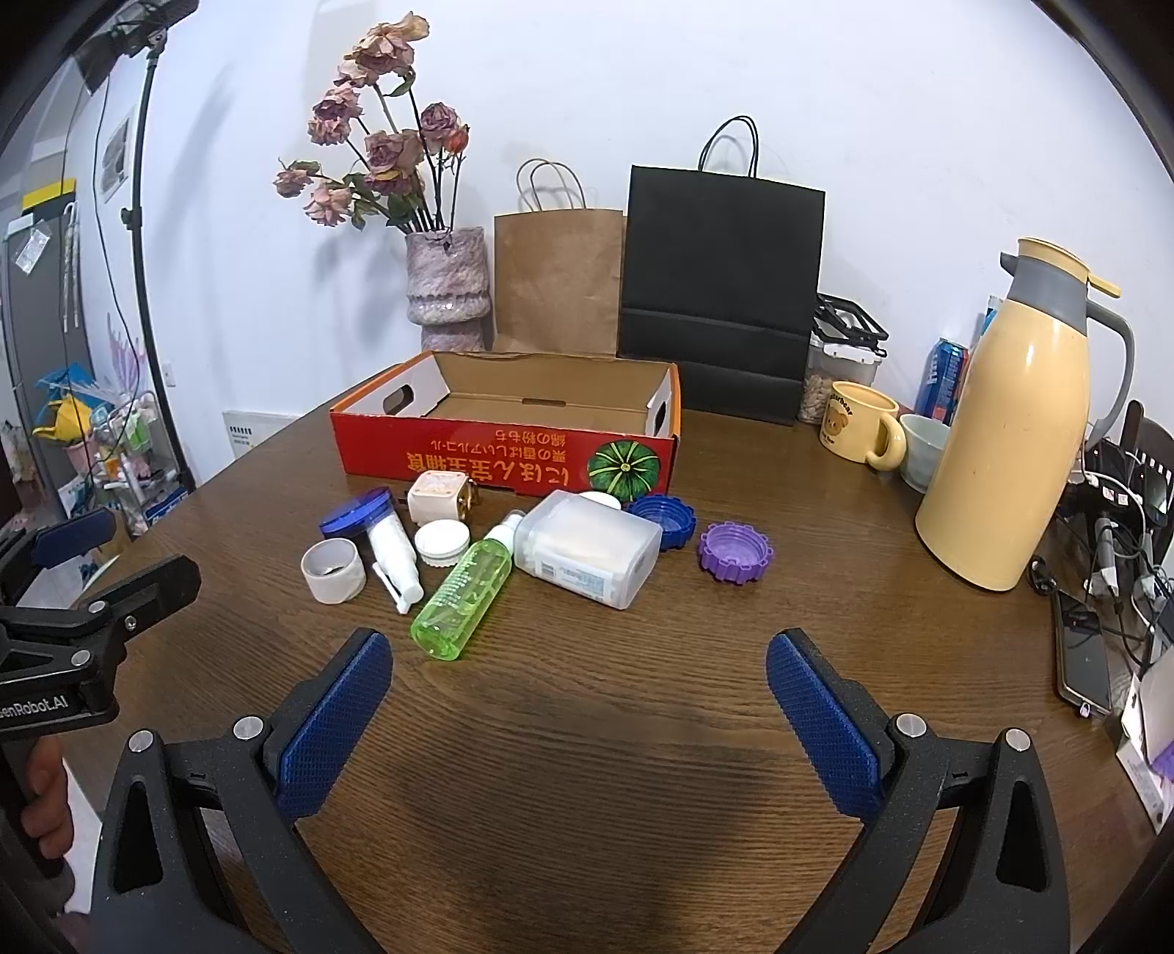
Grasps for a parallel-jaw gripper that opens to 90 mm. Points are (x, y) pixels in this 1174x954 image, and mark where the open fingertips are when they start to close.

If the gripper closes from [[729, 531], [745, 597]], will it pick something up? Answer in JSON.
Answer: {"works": true}

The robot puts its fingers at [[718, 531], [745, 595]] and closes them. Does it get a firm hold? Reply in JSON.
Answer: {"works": true}

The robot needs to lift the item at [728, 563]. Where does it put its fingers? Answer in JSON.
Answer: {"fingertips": [[678, 570], [784, 556]]}

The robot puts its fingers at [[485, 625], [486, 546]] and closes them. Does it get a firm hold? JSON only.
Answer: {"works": false, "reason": "finger_hits_object"}

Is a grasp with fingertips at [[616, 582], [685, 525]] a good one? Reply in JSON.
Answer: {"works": false, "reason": "finger_hits_object"}

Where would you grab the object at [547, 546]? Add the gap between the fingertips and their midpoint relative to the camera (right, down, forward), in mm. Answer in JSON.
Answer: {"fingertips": [[444, 561], [533, 605]], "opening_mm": 77, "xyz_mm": [-63, 56, 289]}

